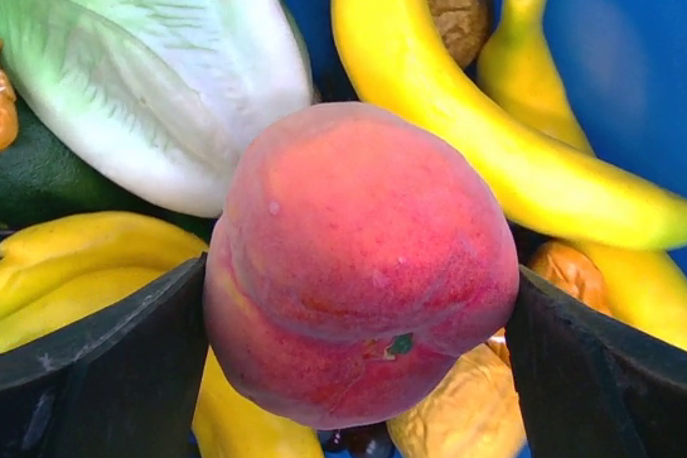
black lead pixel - no black lead in this image
